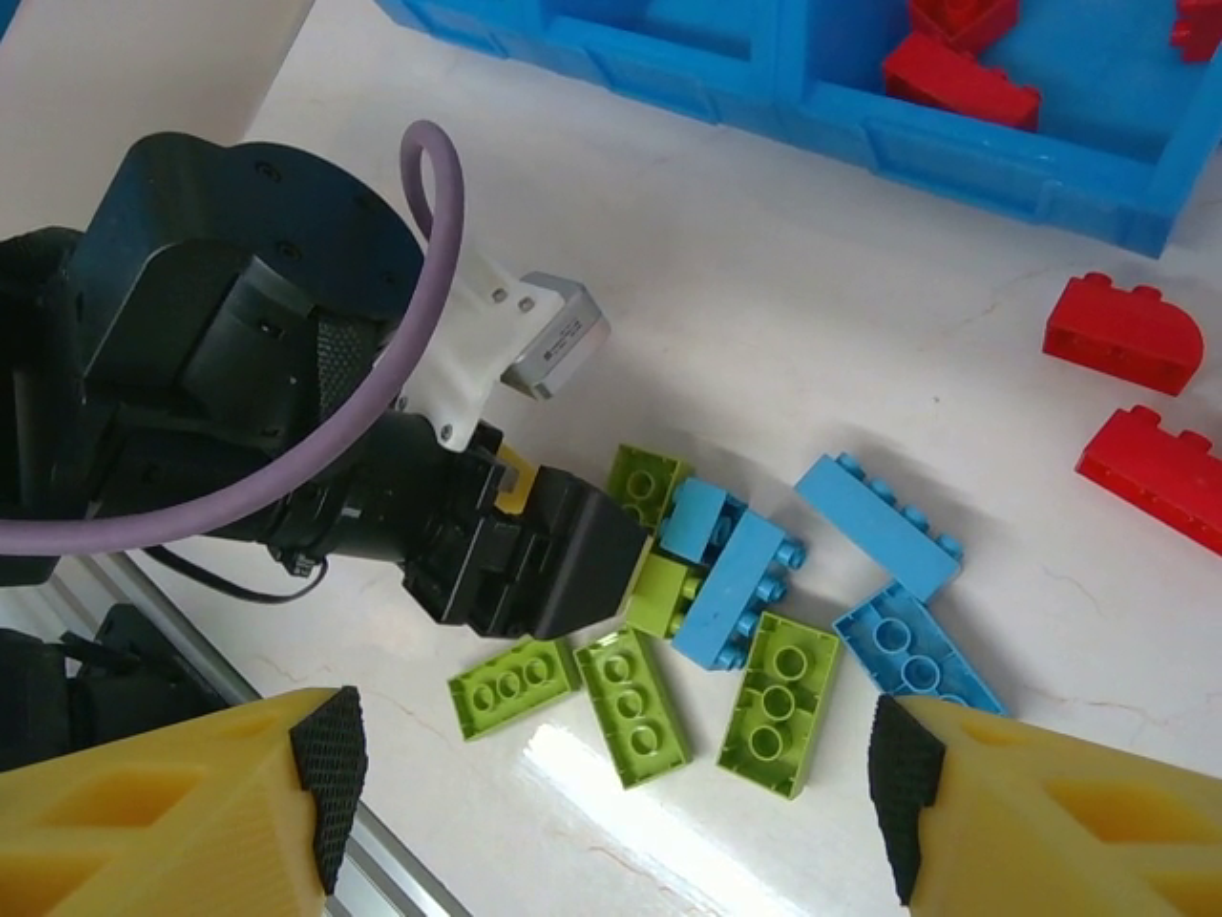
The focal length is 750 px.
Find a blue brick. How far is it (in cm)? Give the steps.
Position in the image: (923, 562)
Opposite edges: (816, 465), (948, 580)
Apparent span = √((948 − 816)² + (580 − 465)²) = 175 px
True span ≈ 6.3 cm
Distance from the camera = focal length × true span / apparent span = 750 × 6.3 / 175 = 27.0 cm
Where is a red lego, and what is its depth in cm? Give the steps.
Position in the image: (1138, 339)
Opposite edges: (1113, 375), (1143, 287)
Apparent span = √((1143 − 1113)² + (375 − 287)²) = 93 px
True span ≈ 3.3 cm
Distance from the camera = focal length × true span / apparent span = 750 × 3.3 / 93 = 26.6 cm
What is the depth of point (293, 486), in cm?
17.0
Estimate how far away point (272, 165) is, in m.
0.185
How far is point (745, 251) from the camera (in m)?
0.363
